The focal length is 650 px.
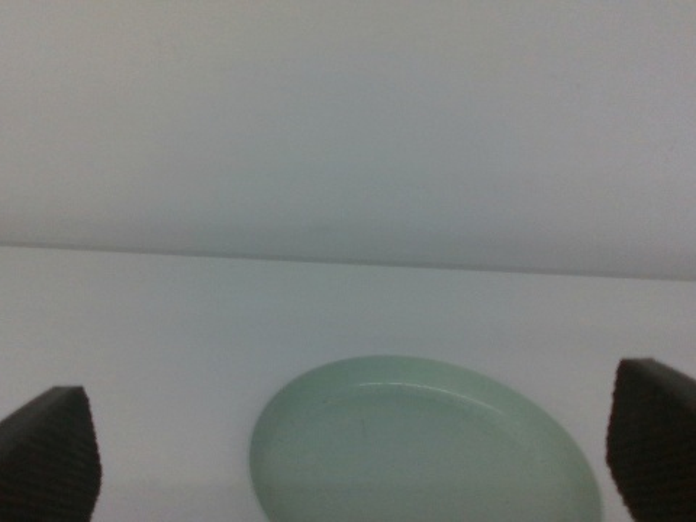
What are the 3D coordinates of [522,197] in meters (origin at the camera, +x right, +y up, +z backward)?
(0.161, 0.058, -0.612)

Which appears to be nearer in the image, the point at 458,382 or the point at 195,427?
the point at 195,427

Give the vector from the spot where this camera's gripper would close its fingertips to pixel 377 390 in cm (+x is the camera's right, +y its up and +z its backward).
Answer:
(1.8, -5.4, -30.2)

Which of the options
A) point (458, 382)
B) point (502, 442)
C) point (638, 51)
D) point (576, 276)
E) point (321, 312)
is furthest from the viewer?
point (576, 276)

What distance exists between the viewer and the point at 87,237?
595 mm

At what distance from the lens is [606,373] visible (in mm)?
461

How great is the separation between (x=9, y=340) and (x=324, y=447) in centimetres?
22.8

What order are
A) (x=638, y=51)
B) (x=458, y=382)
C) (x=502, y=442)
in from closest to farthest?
(x=502, y=442), (x=458, y=382), (x=638, y=51)

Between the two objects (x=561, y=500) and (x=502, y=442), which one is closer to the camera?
(x=561, y=500)

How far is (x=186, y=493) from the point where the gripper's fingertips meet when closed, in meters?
0.244

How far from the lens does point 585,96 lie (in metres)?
0.572

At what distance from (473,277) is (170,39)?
12.77 inches

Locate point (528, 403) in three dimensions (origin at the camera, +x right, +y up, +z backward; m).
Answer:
(0.110, -0.088, -0.405)

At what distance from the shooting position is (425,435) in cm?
38.7

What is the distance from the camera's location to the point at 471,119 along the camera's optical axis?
573 millimetres

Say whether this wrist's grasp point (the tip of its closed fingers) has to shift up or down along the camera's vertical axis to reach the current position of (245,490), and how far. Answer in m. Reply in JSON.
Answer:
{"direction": "down", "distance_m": 0.089}

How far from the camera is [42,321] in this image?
1.502ft

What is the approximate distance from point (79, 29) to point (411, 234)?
33.0cm

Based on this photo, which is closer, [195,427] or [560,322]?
[195,427]

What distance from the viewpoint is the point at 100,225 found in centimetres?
59.1

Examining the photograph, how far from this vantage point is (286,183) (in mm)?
586

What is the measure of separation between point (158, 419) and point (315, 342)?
0.421ft

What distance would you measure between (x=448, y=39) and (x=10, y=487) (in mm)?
520

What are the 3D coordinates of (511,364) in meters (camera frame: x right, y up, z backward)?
(0.115, -0.073, -0.465)

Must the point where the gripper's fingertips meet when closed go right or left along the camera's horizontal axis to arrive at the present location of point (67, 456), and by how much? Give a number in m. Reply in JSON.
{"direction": "left", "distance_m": 0.041}

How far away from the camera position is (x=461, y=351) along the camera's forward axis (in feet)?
1.551

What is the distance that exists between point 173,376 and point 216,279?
140 millimetres
